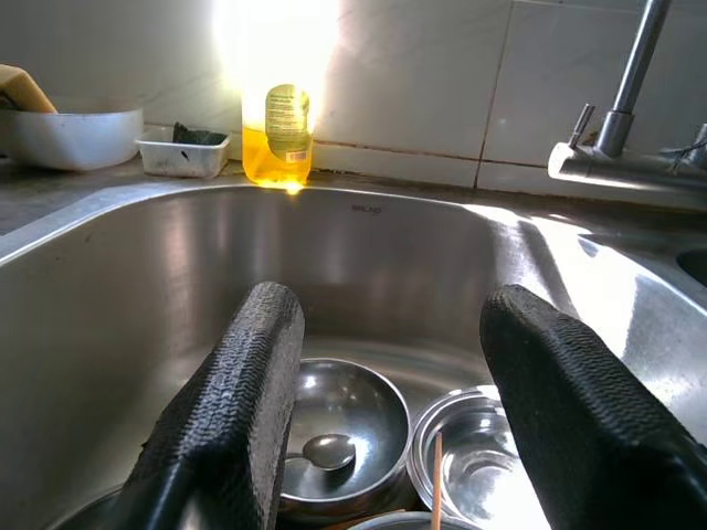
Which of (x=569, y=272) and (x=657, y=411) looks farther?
(x=569, y=272)

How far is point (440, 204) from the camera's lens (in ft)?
1.47

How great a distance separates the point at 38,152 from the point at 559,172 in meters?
0.45

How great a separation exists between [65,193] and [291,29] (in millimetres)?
261

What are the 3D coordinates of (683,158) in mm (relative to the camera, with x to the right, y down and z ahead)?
(273, -85, 367)

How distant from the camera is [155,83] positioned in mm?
472

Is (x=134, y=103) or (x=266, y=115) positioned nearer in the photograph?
(x=266, y=115)

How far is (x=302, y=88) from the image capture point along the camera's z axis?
408 mm

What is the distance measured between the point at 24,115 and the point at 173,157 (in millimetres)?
118

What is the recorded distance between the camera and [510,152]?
0.48 metres

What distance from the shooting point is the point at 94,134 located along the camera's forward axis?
0.40 metres

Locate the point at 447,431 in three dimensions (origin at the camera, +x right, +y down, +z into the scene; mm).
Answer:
(84, 149, 392)

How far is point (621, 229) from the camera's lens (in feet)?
1.37

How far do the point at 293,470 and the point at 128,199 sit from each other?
255mm

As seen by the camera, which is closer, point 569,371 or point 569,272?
point 569,371

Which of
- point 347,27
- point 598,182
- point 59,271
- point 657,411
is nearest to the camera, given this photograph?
point 657,411

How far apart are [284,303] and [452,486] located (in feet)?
1.05

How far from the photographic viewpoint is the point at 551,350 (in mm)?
73

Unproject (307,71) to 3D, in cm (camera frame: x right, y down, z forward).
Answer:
(-4.6, -19.6, 46.0)

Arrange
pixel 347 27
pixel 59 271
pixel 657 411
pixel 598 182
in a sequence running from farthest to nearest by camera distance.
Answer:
pixel 347 27
pixel 598 182
pixel 59 271
pixel 657 411

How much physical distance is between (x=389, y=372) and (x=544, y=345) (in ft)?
1.36

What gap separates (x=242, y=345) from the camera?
7.1 centimetres

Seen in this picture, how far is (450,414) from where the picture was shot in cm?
40.3
